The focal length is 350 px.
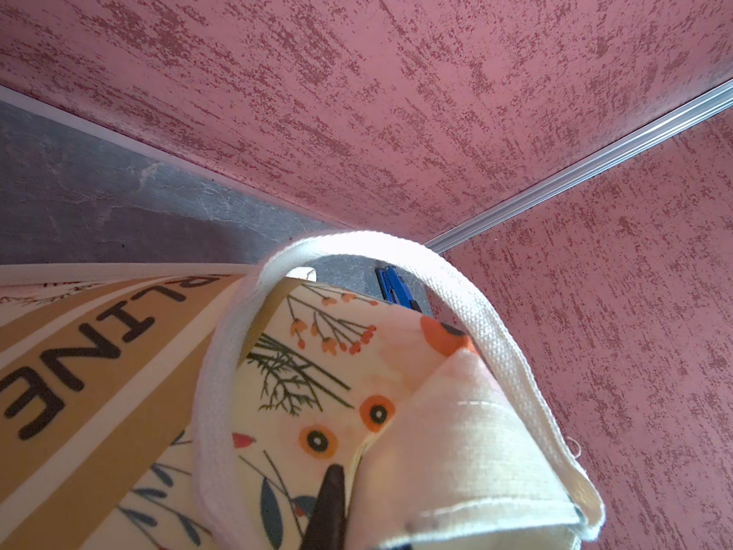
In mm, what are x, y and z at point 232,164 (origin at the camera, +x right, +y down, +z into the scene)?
(-187, -144, 481)

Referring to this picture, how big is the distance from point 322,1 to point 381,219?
0.451 m

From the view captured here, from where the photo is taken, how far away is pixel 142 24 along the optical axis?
29.9 centimetres

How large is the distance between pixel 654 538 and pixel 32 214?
1058 millimetres

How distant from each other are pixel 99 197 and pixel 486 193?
0.709 m

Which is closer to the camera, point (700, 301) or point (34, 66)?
point (34, 66)

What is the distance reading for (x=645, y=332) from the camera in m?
0.721

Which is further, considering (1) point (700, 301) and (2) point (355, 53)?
(1) point (700, 301)

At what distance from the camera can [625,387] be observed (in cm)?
72.7

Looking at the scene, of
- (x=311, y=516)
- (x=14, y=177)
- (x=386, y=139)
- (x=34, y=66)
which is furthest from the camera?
(x=386, y=139)

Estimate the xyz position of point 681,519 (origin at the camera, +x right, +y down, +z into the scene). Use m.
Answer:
(0.589, 0.431, 0.661)

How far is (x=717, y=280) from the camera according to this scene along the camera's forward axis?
2.215 ft

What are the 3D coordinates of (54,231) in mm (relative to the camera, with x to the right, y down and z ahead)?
(-262, -34, 282)

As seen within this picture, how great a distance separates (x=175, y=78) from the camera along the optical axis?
1.145 feet

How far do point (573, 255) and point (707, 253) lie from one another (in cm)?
21.7

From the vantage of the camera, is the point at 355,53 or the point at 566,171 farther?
the point at 566,171

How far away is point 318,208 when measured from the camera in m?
0.641

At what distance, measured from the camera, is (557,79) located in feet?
1.685

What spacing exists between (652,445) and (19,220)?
39.51 inches

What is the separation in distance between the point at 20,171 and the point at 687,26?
789 millimetres

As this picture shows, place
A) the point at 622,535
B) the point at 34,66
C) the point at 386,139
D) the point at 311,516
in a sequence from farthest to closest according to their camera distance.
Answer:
the point at 622,535 → the point at 386,139 → the point at 34,66 → the point at 311,516

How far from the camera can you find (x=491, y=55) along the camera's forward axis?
437 millimetres

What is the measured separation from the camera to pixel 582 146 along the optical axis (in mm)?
728
